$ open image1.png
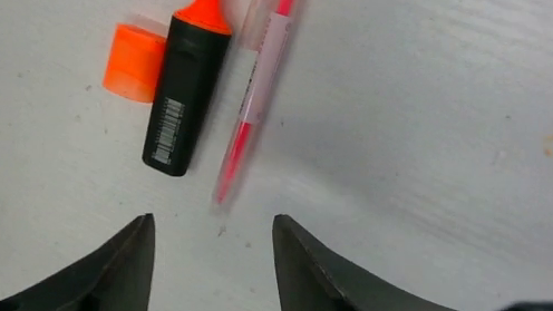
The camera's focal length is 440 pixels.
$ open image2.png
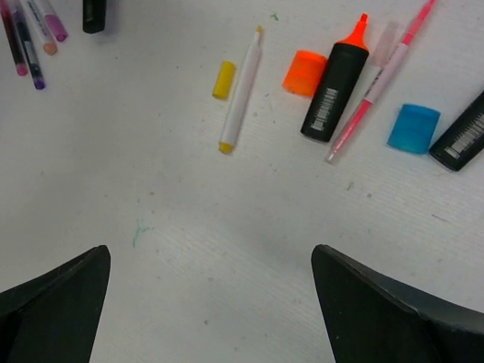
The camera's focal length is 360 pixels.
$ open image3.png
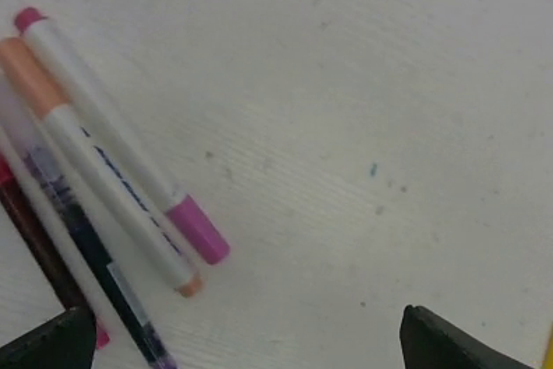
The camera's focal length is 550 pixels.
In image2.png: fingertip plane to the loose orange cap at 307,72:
17.2 centimeters
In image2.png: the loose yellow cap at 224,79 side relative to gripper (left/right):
Right
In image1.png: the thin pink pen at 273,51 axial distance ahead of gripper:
6.8 centimeters
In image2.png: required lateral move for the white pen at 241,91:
Right
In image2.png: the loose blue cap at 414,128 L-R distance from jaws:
14.2 centimeters to the right
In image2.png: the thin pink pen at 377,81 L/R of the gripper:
Right
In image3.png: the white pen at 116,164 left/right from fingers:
6.0 centimeters to the left
